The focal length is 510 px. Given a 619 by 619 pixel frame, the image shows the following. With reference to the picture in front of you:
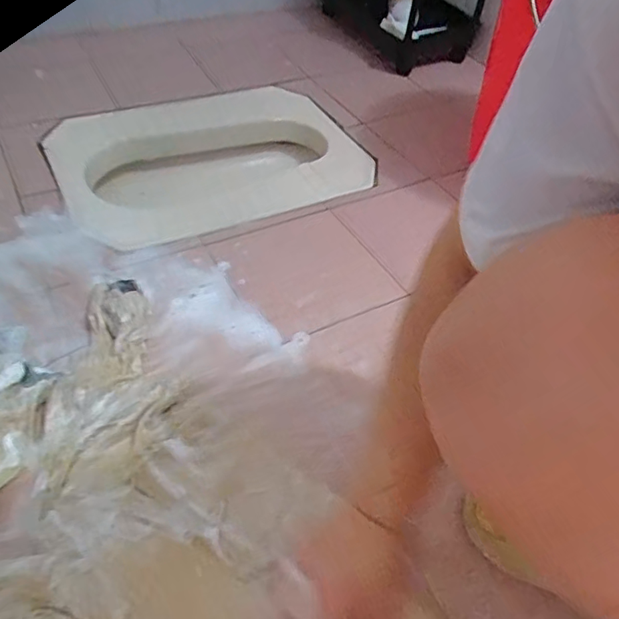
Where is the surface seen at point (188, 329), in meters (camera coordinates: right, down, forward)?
(-0.139, 0.023, 0.591)

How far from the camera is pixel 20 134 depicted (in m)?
0.788

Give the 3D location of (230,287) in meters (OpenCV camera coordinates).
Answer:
(-0.098, -0.028, 0.643)

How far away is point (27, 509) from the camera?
43.6cm

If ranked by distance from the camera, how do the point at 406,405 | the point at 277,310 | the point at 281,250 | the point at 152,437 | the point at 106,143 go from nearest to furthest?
the point at 406,405 < the point at 152,437 < the point at 277,310 < the point at 281,250 < the point at 106,143

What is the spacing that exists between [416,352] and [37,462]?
1.172 ft

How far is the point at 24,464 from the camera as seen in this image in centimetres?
46.7

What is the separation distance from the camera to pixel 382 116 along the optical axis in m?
0.887

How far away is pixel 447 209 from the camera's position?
2.547 ft

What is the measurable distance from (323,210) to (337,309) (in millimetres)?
188

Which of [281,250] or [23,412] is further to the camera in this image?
[281,250]

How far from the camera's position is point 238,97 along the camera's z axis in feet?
3.041

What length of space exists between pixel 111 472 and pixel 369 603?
9.78 inches

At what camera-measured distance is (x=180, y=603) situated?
400 mm

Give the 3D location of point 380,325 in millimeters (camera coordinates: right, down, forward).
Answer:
(86, 19, 617)

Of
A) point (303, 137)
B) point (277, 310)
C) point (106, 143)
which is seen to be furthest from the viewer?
point (303, 137)

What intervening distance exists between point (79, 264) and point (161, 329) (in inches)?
5.89

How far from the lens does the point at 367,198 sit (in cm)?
79.3

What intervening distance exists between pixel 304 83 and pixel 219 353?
25.34 inches

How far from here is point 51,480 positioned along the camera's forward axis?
45.2 centimetres

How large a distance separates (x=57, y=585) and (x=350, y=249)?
0.506 meters

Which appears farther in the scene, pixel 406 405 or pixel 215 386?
pixel 215 386

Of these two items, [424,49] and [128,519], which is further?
[424,49]
